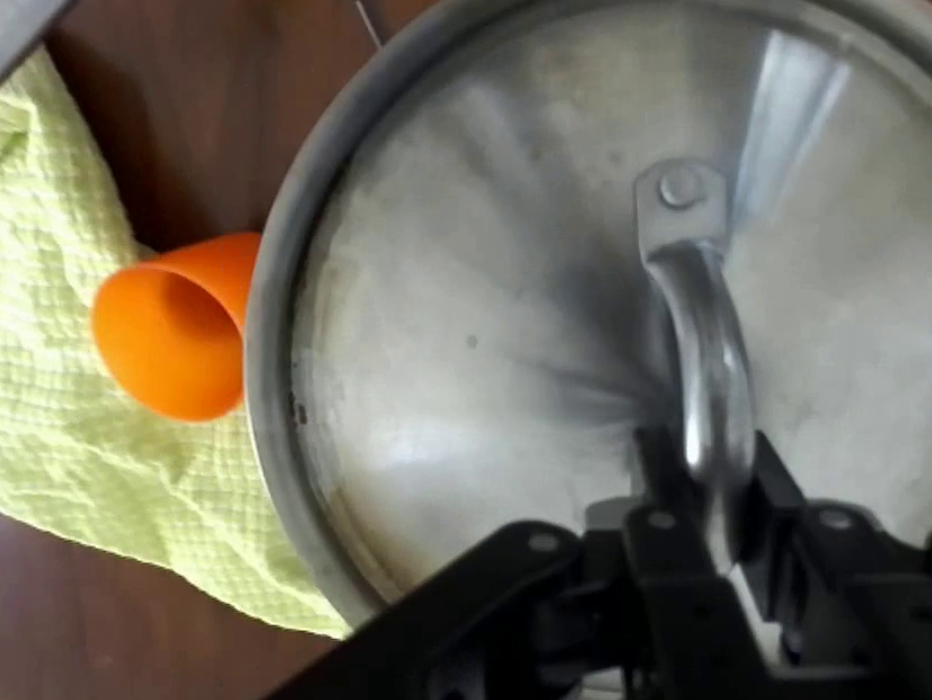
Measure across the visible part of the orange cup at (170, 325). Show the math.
Actual size ~ 8.1 cm
Edges: (160, 415), (179, 248)
Apparent size = sqrt((179 - 160)**2 + (415 - 248)**2) = 168 px
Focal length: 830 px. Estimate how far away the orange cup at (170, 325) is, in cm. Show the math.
Depth = focal length * actual size / apparent size = 830 * 8.1 / 168 = 40.0 cm
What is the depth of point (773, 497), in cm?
13.8
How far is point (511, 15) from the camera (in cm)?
17.9
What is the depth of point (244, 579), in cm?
53.8
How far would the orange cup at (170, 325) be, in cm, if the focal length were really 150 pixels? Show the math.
Depth = focal length * actual size / apparent size = 150 * 8.1 / 168 = 7.2 cm
